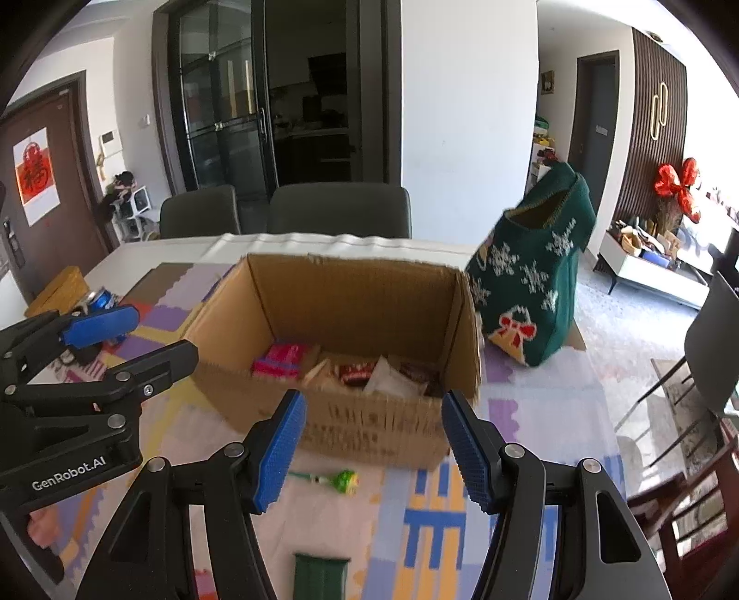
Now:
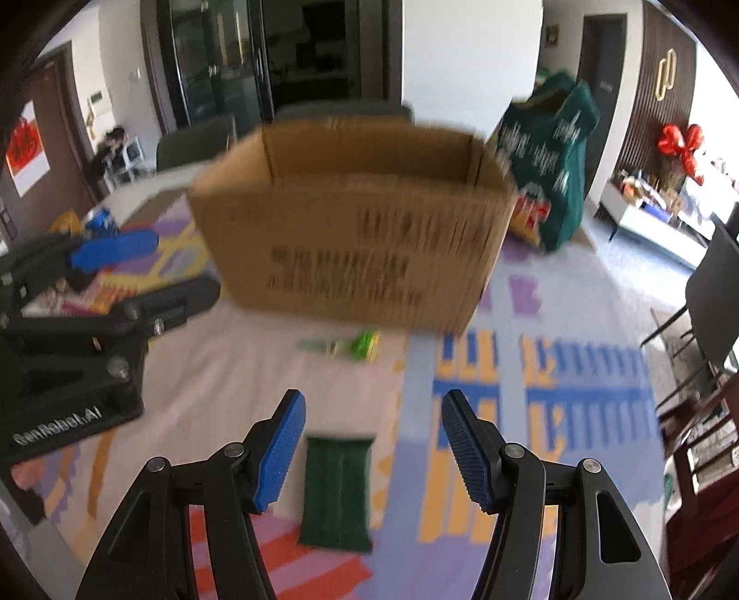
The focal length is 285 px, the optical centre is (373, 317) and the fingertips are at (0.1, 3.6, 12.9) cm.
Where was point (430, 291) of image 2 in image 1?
[401, 450]
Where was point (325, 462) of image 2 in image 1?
[310, 574]
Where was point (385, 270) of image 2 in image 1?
[359, 437]
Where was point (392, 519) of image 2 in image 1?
out of view
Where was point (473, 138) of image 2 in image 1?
[457, 277]
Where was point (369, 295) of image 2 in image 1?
[347, 447]
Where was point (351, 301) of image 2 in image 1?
[332, 448]
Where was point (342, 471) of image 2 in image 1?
[323, 582]
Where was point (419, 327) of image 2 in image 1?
[395, 465]
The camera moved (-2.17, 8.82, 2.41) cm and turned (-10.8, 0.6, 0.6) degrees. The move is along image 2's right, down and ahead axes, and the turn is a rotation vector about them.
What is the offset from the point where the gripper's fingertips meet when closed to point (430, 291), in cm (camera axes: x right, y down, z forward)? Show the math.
Same point in image 1: (401, 450)
Lens distortion: too large to triangulate
Depth by eye ≈ 21.3 cm
Right of the camera = (x − centre x) × depth ÷ focal length = (430 − 373) × 21.3 ÷ 285 = 4.3 cm
Down from the camera = (y − centre y) × depth ÷ focal length = (291 − 317) × 21.3 ÷ 285 = -1.9 cm
From the fingertips = (right, down, depth) − fingertips = (4.3, -1.9, 21.3) − (0.1, 3.6, 12.9) = (4.2, -5.5, 8.4) cm
Between the fingers? no
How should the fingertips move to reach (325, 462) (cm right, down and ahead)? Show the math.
Same point in image 1: (310, 574)
Lens distortion: too large to triangulate
Depth by eye ≈ 18.4 cm
Right of the camera ≈ -3.5 cm
Down from the camera ≈ 10.4 cm
From the fingertips = (right, down, depth) − fingertips = (-3.5, 10.4, 18.4) − (0.1, 3.6, 12.9) = (-3.6, 6.8, 5.5) cm
Between the fingers? no
